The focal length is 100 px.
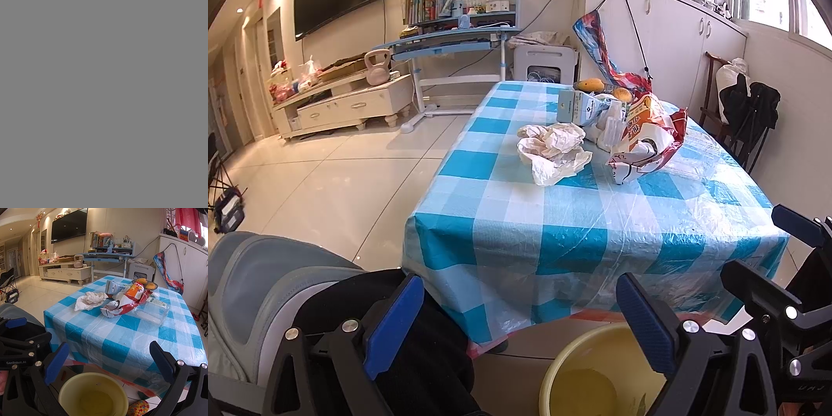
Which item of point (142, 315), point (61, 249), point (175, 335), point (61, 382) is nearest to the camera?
point (175, 335)

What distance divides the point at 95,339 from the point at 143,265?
4.323 feet

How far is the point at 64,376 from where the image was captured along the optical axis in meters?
0.464

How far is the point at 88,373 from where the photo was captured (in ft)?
0.920

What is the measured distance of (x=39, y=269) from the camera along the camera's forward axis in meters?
2.097

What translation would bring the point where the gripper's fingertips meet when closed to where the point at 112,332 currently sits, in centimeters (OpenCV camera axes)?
(1.0, 0.4, 8.8)

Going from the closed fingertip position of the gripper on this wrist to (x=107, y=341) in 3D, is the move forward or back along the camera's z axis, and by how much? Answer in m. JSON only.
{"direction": "forward", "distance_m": 0.065}

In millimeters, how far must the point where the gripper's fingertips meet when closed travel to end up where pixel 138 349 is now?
83

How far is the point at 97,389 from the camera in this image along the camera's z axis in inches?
14.48

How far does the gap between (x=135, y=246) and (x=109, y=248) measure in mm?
540

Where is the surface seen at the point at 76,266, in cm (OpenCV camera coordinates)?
(-49.0, -80.2, 154.0)

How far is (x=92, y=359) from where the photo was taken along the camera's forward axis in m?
0.266

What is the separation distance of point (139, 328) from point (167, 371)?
0.168 meters

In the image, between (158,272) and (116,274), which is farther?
(116,274)

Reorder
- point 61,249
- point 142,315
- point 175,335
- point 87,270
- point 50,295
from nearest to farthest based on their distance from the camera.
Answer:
1. point 175,335
2. point 142,315
3. point 50,295
4. point 87,270
5. point 61,249

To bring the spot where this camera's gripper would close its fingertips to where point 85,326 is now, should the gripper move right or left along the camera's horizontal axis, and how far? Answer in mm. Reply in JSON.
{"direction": "left", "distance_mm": 51}

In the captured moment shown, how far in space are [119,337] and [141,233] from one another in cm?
163.0

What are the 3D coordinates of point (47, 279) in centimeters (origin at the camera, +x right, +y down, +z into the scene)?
(-146.9, -85.0, 215.7)

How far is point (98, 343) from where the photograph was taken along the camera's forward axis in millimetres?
198

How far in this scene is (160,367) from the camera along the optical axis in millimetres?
73

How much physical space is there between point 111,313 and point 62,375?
0.526m

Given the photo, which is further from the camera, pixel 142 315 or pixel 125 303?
pixel 142 315

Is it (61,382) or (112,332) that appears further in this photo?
(61,382)

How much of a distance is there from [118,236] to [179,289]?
1.251 metres

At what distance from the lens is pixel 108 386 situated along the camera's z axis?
33.1 cm

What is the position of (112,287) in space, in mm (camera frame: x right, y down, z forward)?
(29, -79, 311)

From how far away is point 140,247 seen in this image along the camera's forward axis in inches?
47.87
